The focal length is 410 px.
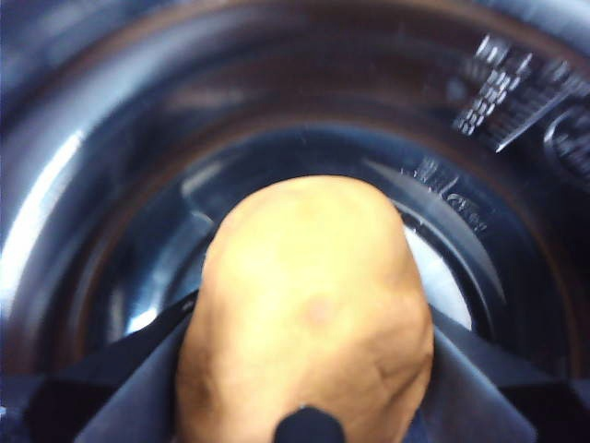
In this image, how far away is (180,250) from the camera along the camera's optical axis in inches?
6.83

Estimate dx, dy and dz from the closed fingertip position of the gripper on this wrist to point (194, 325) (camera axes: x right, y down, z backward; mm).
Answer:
(-24, -2, 40)

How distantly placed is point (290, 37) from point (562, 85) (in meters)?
0.072

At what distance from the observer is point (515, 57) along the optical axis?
0.338 ft

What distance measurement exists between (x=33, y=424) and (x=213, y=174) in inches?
4.57

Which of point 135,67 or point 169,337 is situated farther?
point 135,67

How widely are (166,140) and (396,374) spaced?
0.109 m

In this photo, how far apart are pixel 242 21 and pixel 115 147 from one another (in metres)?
0.060

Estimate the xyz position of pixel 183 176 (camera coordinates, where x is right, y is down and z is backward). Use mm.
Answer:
(-46, -17, -160)

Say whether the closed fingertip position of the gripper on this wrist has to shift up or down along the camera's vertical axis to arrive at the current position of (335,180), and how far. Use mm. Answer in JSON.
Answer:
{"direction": "up", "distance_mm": 36}

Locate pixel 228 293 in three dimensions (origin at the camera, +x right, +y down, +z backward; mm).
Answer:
(-15, 15, -83)

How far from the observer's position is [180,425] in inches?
3.51

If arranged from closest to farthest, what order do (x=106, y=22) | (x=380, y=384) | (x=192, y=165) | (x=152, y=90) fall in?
(x=380, y=384) → (x=106, y=22) → (x=152, y=90) → (x=192, y=165)

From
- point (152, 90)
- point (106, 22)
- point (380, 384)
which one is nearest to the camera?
point (380, 384)

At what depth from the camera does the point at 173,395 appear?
103 millimetres

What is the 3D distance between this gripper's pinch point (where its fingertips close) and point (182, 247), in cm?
6.6

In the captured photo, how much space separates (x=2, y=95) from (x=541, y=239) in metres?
0.164

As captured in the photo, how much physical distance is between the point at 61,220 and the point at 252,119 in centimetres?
7.4

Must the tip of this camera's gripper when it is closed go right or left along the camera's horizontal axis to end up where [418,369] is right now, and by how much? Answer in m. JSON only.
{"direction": "right", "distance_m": 0.026}

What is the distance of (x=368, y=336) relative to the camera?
0.256 ft

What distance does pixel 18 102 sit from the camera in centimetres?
11.6

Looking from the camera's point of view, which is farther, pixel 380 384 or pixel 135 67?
pixel 135 67

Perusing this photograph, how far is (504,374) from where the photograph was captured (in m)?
0.083

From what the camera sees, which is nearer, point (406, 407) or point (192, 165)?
point (406, 407)

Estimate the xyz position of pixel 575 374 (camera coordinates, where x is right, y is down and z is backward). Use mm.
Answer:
(89, 50, -136)

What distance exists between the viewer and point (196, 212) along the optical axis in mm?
170

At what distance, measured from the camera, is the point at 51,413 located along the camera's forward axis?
6.1 centimetres
